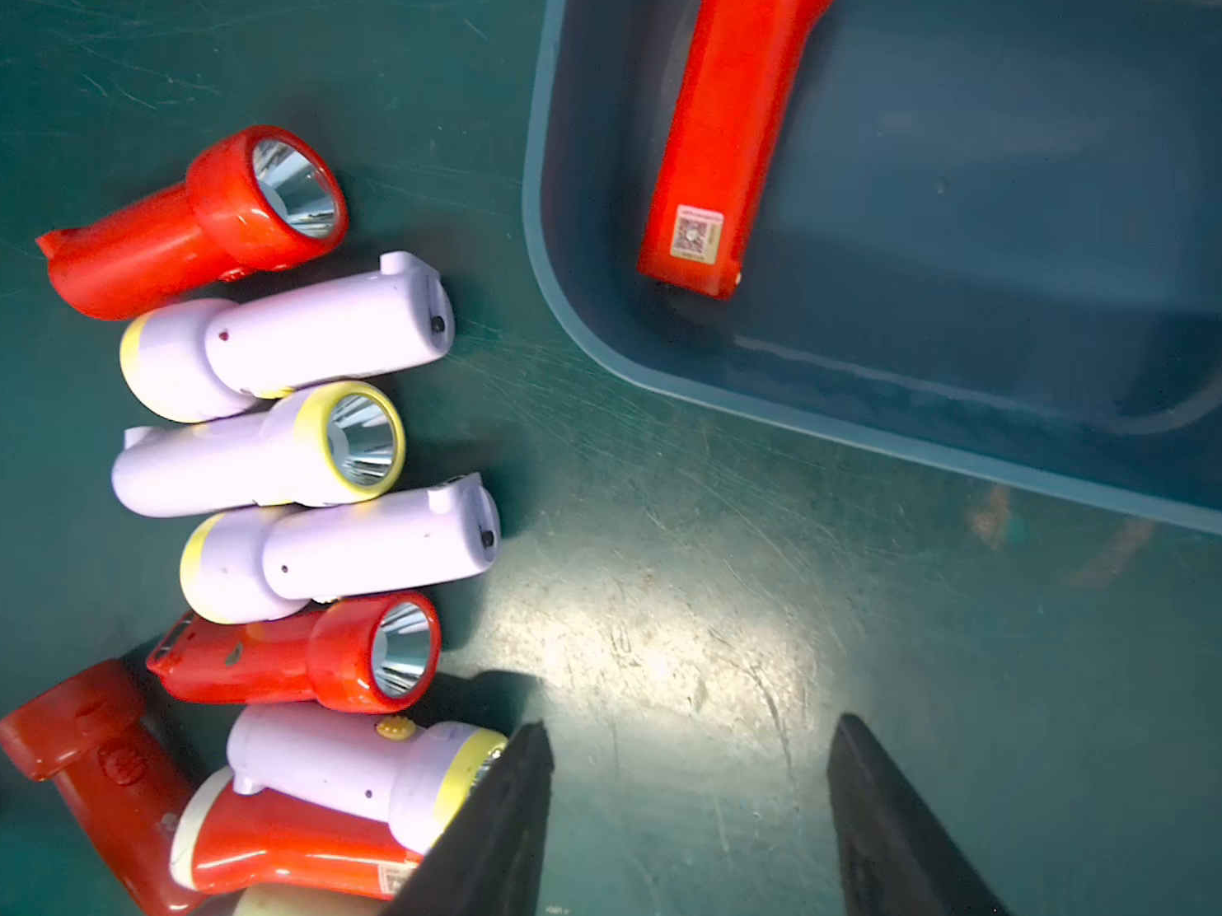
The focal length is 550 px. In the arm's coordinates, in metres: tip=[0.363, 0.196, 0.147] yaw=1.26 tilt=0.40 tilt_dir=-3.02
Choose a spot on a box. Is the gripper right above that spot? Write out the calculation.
Box: at (1038, 193)
Where the gripper would land: (730, 553)
Gap right in the picture ≈ 0.105 m
Gap up in the picture ≈ 0.126 m
Picture right, in the arm's axes = (cos(yaw), sin(yaw)) = (cos(1.26), sin(1.26)) = (0.306, 0.952)
Picture up, in the arm's axes = (-sin(yaw), cos(yaw)) = (-0.952, 0.306)
Move = gap right × picture right + gap up × picture up = 0.105 × (0.306, 0.952) + 0.126 × (-0.952, 0.306) = (-0.088, 0.139) m
Goal = tip + move = (0.363, 0.196) + (-0.088, 0.139) = (0.275, 0.335) m
Length of the move = √((-0.088)² + 0.139²) = 0.165 m
Lined up (within 0.02 m)? 0.165 ≥ 0.02, so no
